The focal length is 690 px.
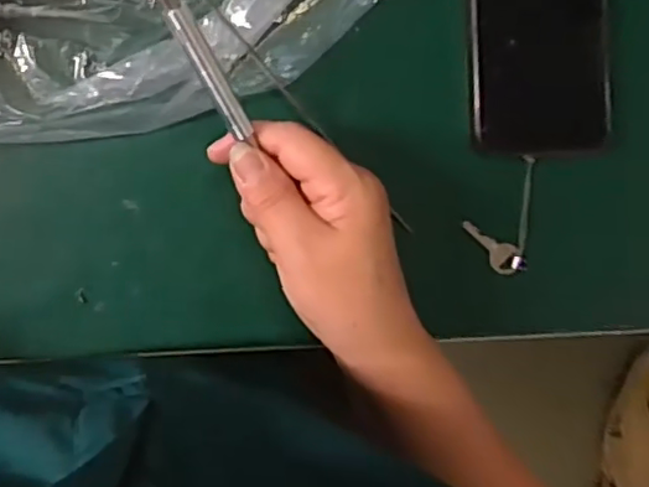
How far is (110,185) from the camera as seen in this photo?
37.3 cm

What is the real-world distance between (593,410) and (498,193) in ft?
3.147

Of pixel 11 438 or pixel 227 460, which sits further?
pixel 227 460

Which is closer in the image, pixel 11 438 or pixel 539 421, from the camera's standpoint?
pixel 11 438

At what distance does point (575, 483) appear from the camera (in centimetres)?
135.4

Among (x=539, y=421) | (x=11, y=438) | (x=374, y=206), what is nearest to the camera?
(x=11, y=438)

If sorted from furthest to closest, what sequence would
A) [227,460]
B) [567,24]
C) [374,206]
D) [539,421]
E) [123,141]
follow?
1. [539,421]
2. [567,24]
3. [123,141]
4. [374,206]
5. [227,460]

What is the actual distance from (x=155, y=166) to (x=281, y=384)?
0.437 ft

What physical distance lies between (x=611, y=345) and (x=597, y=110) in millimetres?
875

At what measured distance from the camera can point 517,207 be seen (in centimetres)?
42.9

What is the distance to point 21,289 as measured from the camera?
369 millimetres

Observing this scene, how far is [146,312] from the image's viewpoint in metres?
0.383

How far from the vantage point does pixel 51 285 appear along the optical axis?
0.371 metres

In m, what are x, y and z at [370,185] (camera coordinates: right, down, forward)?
(0.019, -0.029, 0.336)

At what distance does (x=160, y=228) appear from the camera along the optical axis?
1.254ft

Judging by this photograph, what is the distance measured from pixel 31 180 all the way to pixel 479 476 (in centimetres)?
26.7

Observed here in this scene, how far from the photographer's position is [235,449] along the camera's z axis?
272 millimetres

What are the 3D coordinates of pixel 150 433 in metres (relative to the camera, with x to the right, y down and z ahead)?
(-0.065, 0.067, 0.257)

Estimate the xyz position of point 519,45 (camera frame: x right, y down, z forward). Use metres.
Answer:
(0.106, -0.114, 0.406)

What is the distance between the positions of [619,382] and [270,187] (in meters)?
1.043

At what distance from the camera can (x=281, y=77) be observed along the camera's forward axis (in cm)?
37.8

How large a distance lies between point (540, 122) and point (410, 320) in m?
0.154

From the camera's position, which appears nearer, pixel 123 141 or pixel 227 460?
pixel 227 460
